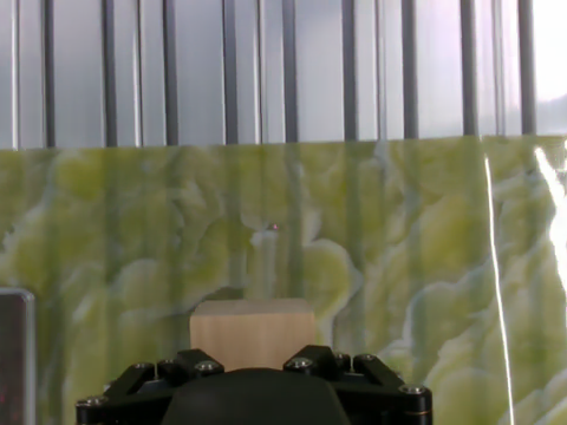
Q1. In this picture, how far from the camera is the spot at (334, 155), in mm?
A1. Depth: 357 mm.

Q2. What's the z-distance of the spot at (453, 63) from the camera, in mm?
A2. About 366 mm from the camera.

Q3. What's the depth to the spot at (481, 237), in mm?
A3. Roughly 362 mm from the viewpoint.

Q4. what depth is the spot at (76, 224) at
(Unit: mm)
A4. Estimated at 343 mm.

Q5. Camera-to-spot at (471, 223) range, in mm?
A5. Approximately 362 mm.

